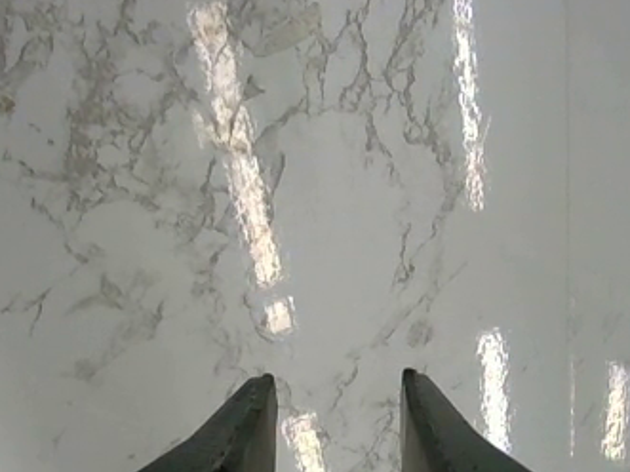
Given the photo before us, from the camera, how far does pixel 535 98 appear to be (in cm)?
29.4

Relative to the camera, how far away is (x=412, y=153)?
27.9cm

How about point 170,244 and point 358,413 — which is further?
point 358,413

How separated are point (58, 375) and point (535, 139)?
0.201m

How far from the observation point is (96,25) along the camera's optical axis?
220mm

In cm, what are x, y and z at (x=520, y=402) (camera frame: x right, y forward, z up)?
(9.9, 35.2, -8.0)

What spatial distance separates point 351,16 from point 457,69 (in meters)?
0.048

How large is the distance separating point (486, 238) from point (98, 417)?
167mm

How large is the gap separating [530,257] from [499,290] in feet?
0.064

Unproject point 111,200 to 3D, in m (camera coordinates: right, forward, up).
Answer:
(-0.064, 0.238, 0.011)

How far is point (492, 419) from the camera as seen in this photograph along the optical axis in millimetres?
347

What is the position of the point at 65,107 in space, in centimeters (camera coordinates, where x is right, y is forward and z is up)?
(-7.3, 22.4, 3.7)

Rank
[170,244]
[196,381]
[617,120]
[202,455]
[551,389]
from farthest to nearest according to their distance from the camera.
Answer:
[551,389] → [617,120] → [196,381] → [170,244] → [202,455]

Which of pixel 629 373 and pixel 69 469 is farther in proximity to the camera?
pixel 629 373

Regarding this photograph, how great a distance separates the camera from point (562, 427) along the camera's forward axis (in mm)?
372

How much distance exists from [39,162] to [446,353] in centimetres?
18.3

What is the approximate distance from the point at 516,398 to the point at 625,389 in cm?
7.6

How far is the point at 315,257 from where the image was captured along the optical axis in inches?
10.87

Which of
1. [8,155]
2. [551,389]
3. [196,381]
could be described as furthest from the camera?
[551,389]

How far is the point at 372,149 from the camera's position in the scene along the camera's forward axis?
271 mm

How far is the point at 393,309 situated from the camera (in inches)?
11.80

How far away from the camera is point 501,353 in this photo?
1.099ft
